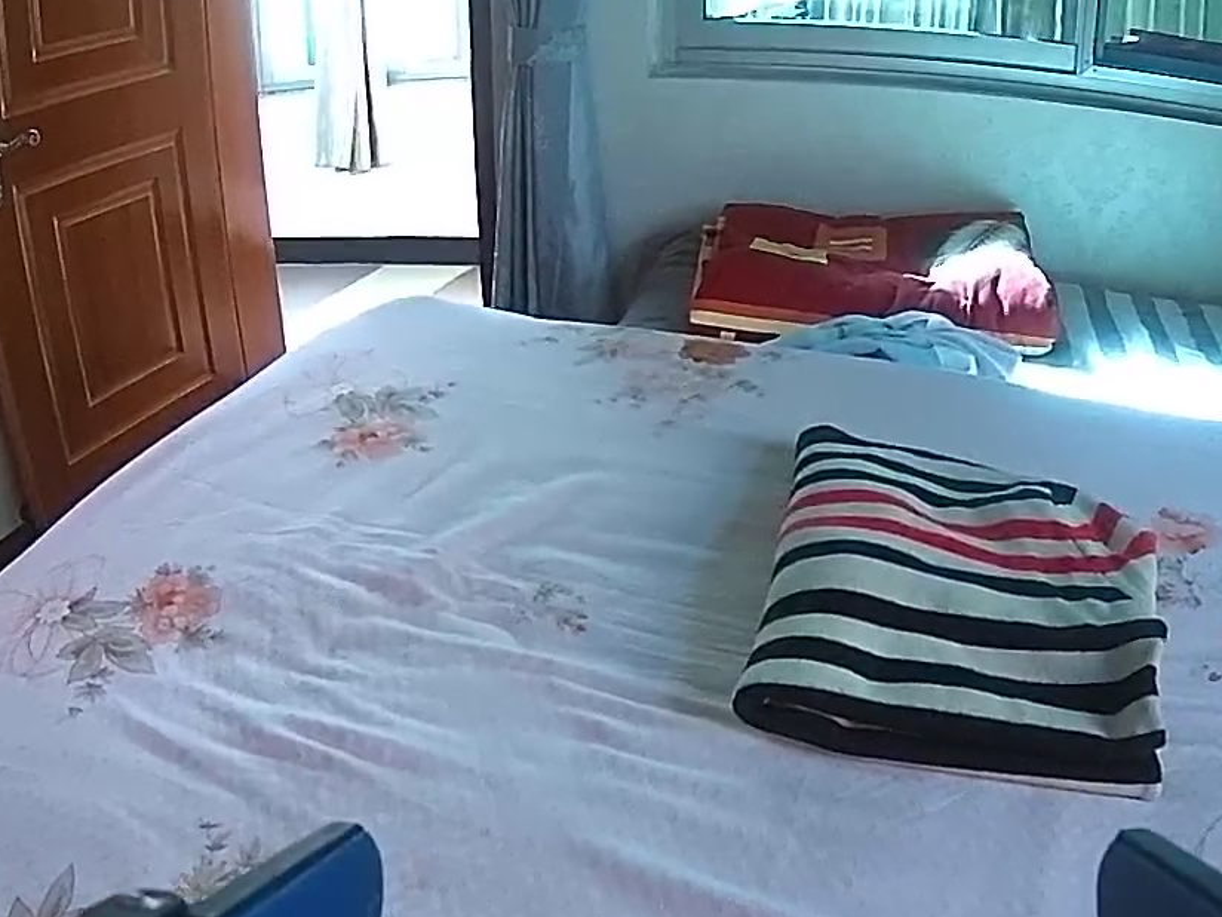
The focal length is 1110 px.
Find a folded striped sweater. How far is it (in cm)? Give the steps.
Pixel: (958, 616)
Edge pixels: (769, 573), (1162, 669)
Apparent size = √((1162 - 769)² + (669 - 573)²) = 405 px
Real size ≈ 21.4 cm
Depth = focal length × real size / apparent size = 1110 × 21.4 / 405 = 58.7 cm
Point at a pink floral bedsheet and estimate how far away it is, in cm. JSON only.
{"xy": [506, 638], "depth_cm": 60.9}
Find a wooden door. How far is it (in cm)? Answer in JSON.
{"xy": [91, 74], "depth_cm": 191.5}
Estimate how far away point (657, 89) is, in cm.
214.3
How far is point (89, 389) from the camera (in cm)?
216.3
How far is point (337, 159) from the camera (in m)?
3.719
